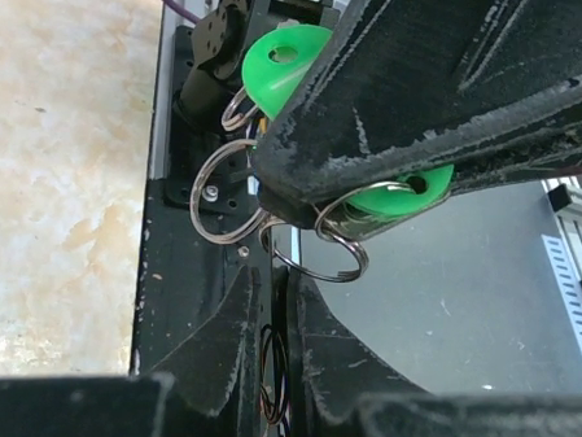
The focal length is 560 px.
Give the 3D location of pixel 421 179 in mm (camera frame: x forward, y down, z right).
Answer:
(96, -7, 22)

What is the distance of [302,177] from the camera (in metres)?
0.092

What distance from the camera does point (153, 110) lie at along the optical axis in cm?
47.1

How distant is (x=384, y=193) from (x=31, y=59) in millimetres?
421

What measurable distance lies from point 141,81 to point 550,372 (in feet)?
1.555

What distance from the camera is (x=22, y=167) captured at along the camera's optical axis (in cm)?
38.4

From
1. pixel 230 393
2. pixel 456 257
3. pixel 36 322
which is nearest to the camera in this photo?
pixel 230 393

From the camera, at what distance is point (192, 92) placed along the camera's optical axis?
44.0 centimetres

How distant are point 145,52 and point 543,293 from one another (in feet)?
1.572

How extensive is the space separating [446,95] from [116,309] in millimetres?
322

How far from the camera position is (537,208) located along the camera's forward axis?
27.33 inches

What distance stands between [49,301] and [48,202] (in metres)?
0.072

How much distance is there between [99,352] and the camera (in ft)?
1.152

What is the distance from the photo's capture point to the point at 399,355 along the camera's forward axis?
46.9 centimetres

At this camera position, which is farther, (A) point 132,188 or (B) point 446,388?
(B) point 446,388

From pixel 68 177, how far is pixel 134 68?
5.27 inches

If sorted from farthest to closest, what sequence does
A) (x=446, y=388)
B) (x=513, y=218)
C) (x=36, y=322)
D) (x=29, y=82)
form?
(x=513, y=218) > (x=446, y=388) > (x=29, y=82) > (x=36, y=322)

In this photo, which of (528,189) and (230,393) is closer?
(230,393)

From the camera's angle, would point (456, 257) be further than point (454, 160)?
Yes

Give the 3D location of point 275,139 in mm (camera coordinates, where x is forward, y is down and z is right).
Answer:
(95, -14, -3)

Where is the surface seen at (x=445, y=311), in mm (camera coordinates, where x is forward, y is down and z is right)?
(522, 86, 142)

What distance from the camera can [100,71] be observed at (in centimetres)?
46.1

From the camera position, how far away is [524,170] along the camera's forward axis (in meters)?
0.103
